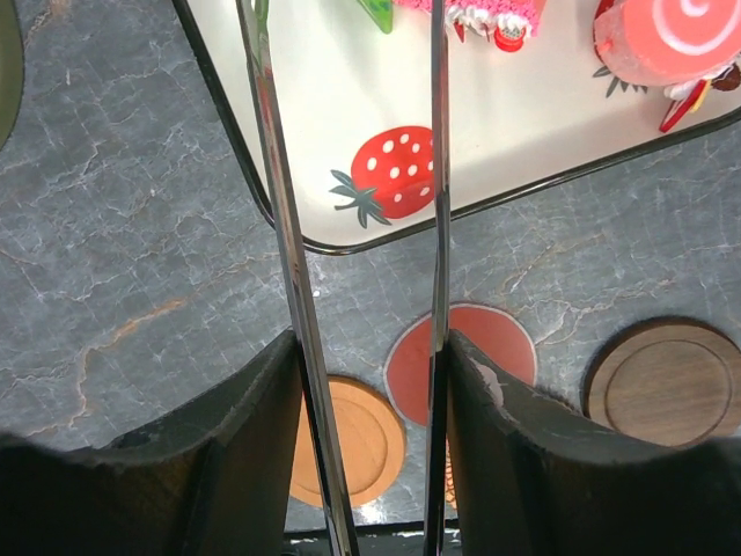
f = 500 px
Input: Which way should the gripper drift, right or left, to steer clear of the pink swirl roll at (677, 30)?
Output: left
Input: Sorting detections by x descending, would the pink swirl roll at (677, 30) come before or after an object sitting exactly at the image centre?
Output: before
